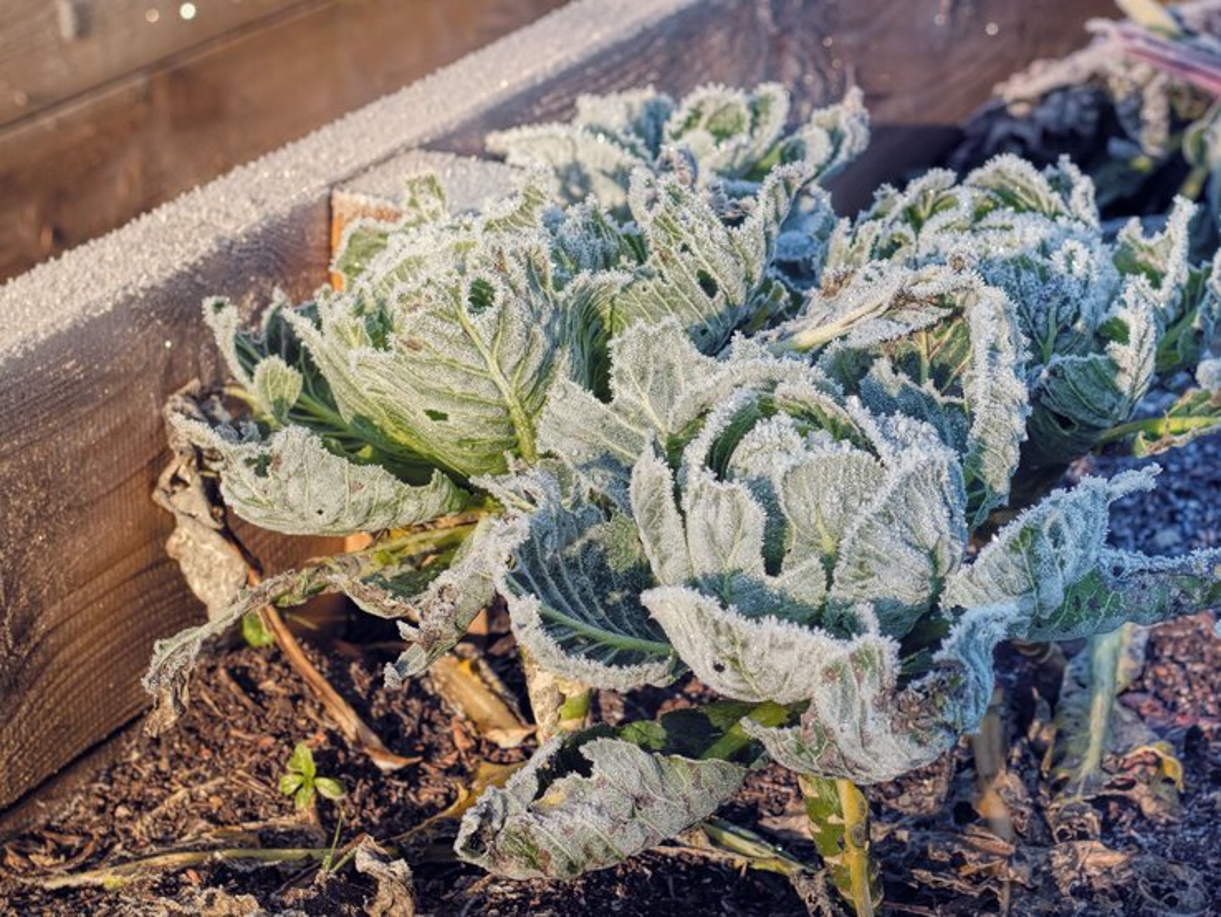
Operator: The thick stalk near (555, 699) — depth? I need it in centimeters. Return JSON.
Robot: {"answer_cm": 122.3}
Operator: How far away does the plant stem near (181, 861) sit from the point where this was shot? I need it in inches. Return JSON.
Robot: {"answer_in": 48.3}
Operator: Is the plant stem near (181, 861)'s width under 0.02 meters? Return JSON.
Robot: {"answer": true}
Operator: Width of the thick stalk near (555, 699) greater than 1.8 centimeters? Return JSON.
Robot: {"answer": true}
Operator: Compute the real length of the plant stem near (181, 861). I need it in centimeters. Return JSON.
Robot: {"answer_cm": 16.2}
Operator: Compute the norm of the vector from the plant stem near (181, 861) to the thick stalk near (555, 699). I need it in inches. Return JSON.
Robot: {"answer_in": 8.8}
